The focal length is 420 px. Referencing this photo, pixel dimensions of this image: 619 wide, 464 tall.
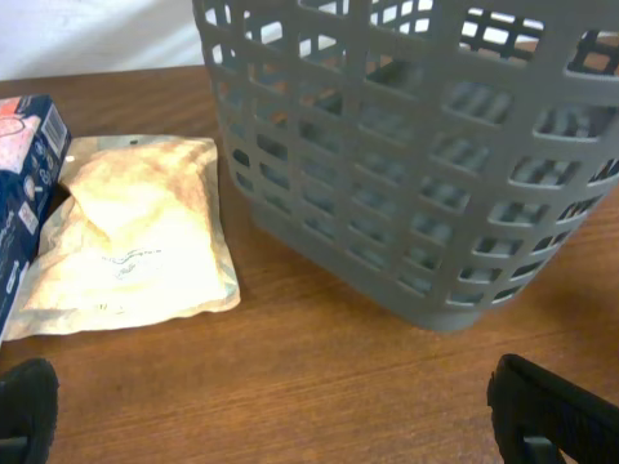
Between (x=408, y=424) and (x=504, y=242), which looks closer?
(x=504, y=242)

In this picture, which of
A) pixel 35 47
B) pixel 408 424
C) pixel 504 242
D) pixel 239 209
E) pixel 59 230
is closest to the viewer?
pixel 504 242

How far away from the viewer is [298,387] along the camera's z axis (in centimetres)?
24.3

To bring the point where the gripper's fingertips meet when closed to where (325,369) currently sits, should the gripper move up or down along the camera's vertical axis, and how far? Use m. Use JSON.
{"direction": "down", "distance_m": 0.049}

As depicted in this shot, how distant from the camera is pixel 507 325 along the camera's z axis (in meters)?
0.283

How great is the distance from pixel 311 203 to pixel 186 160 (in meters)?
0.163

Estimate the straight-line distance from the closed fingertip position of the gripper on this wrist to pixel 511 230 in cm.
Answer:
13.6

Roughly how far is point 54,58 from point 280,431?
533 millimetres

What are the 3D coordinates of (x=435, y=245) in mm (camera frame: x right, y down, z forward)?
(62, 7, 211)

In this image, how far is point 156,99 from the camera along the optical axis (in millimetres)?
487

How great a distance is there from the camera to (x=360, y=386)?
0.807ft

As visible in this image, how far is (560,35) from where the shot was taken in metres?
0.125

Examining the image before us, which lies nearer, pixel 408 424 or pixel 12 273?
pixel 408 424

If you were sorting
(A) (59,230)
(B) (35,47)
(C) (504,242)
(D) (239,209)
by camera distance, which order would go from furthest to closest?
(B) (35,47) → (D) (239,209) → (A) (59,230) → (C) (504,242)

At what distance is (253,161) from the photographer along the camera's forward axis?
264 millimetres

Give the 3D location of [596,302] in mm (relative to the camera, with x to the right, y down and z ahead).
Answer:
(202, 50, 303)

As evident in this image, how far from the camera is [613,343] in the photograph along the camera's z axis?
279mm

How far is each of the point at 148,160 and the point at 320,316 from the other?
209 mm

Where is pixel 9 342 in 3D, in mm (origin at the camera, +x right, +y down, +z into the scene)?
(-188, 69, 250)

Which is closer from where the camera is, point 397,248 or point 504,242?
point 504,242

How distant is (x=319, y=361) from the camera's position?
25.5 cm

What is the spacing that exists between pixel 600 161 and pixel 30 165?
0.346 m

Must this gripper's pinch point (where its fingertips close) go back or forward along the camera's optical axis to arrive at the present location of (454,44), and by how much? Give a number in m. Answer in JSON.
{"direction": "forward", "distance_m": 0.047}

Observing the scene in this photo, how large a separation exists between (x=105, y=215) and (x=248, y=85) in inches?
6.76

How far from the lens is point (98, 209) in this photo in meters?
0.318

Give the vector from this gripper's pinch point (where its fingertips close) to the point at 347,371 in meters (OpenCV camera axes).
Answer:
(0.028, 0.050, 0.157)

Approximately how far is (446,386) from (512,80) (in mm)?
179
